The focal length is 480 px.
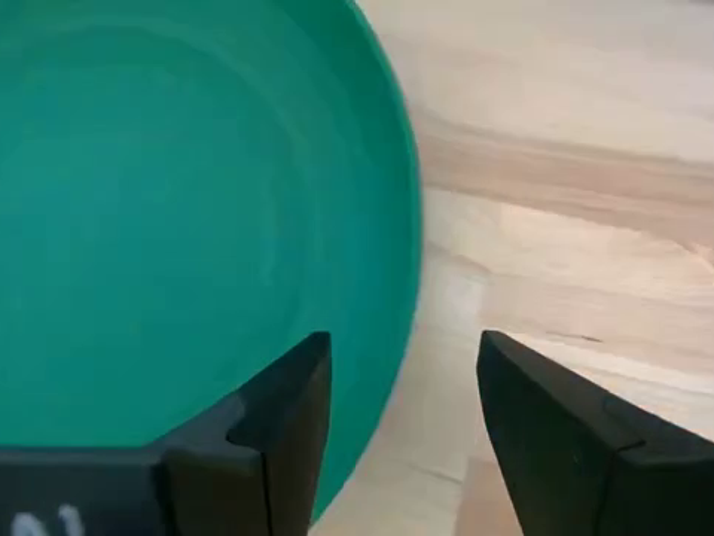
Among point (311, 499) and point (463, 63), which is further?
point (463, 63)

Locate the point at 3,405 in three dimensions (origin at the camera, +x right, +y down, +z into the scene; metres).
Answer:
(-0.129, 0.050, 0.177)

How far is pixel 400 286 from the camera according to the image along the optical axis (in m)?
0.164

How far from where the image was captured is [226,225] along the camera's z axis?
0.177 m

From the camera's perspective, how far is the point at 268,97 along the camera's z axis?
17.9 centimetres

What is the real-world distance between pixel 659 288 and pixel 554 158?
0.056 m

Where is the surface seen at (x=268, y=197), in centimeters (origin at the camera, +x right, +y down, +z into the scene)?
(-3.2, -2.5, 17.6)

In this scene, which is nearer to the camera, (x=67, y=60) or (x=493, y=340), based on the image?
(x=493, y=340)

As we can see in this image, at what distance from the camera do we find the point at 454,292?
0.167 metres

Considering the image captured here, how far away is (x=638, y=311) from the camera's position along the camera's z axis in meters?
0.161

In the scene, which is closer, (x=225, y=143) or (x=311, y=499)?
(x=311, y=499)

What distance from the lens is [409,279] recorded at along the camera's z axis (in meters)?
0.164

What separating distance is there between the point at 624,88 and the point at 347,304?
0.124 m

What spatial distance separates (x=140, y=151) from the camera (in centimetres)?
18.4

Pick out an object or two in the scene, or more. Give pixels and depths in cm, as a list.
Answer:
- table (452, 320): 16.6 cm

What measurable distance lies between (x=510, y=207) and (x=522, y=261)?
0.063ft

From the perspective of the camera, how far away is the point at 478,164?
0.173 meters

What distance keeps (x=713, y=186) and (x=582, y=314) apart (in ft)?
0.207
